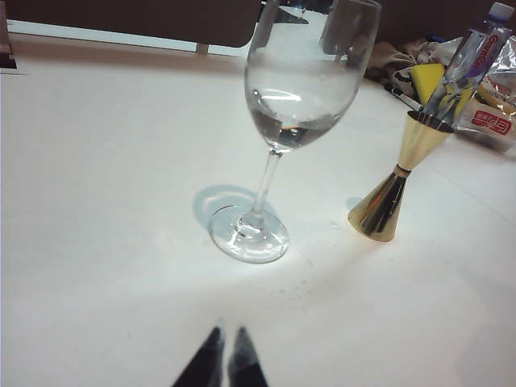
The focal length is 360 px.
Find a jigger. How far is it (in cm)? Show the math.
Pixel: (373, 217)
Endpoints: (365, 234), (432, 116)
Span in the image = √((432 − 365)² + (234 − 116)²) = 136 px
Physical span ≈ 13.0 cm
Distance = focal length × physical span ÷ span in the image = 360 × 13.0 ÷ 136 = 34.4 cm
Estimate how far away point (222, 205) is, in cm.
35.1
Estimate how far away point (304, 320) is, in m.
0.270
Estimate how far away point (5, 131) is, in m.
0.351
